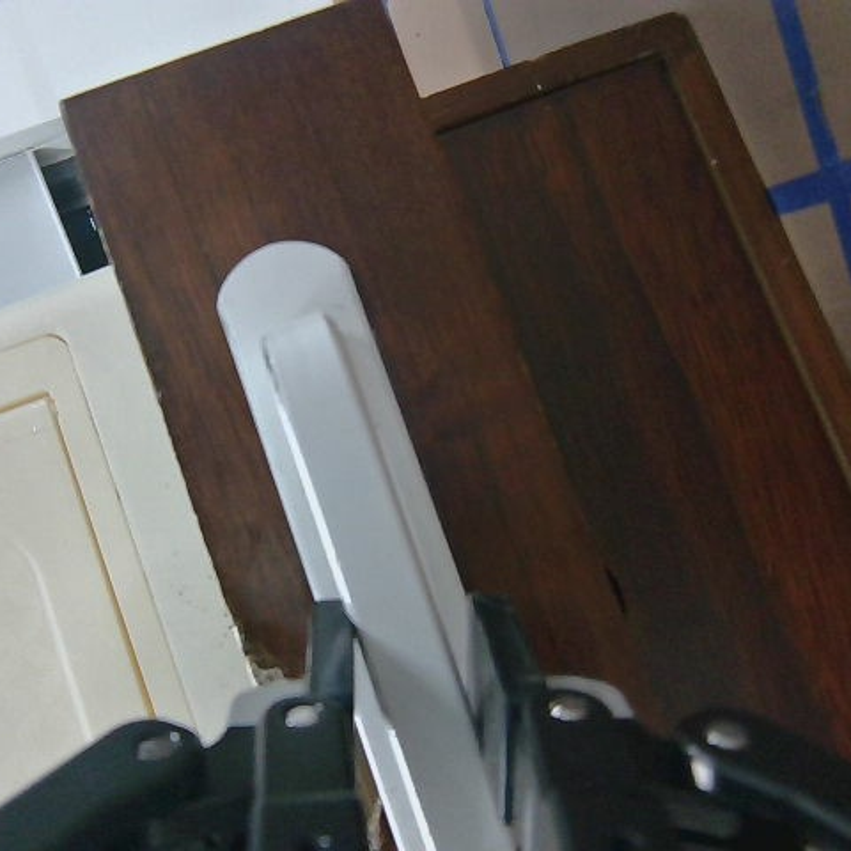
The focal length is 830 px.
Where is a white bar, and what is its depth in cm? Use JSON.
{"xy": [341, 499], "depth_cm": 14.6}
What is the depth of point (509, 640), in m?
0.131
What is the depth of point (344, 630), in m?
0.138
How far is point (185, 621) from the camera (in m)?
0.263
